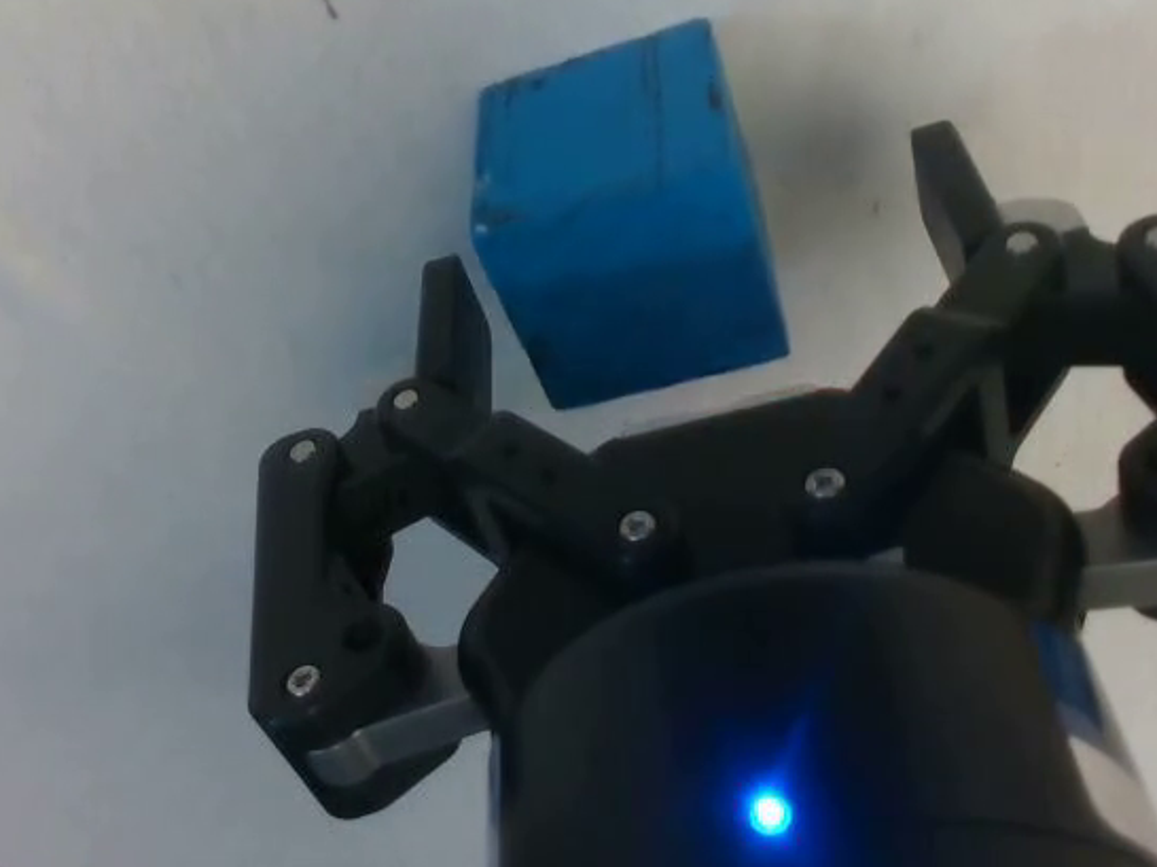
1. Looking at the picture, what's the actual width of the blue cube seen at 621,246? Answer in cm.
4.9 cm.
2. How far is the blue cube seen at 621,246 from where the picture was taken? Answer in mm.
229 mm.
